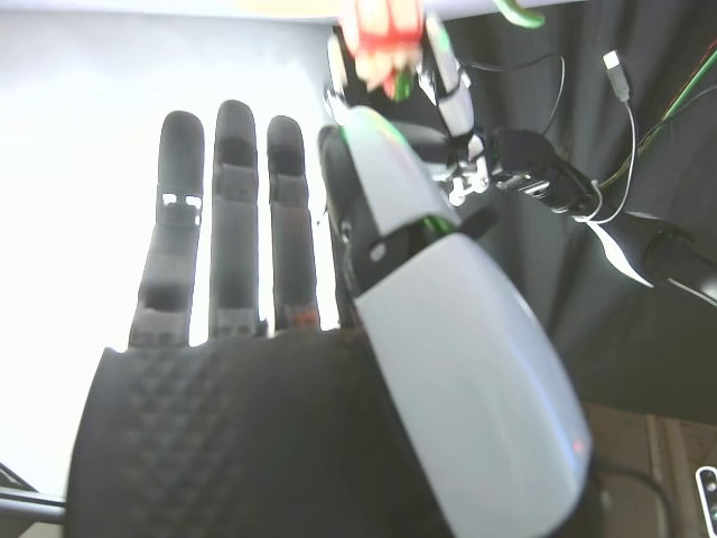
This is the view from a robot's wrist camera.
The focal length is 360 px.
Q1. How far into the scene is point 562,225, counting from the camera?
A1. It's 796 millimeters away.

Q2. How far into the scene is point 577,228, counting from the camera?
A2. It's 791 millimeters away.

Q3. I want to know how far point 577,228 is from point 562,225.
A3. It's about 32 millimeters.

